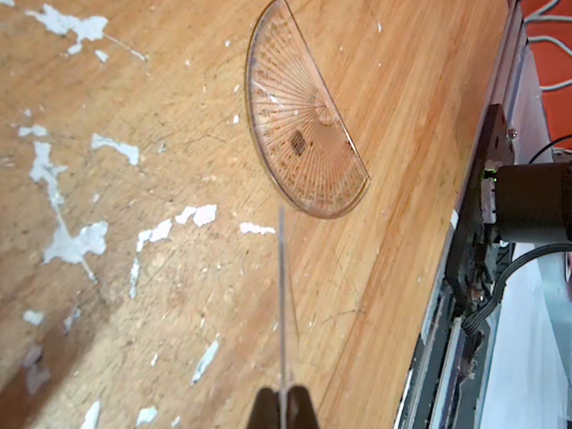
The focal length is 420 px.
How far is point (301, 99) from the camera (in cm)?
18.7
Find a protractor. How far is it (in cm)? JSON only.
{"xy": [302, 139], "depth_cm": 18.6}
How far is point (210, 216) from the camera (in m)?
0.146
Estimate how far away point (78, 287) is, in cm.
11.2
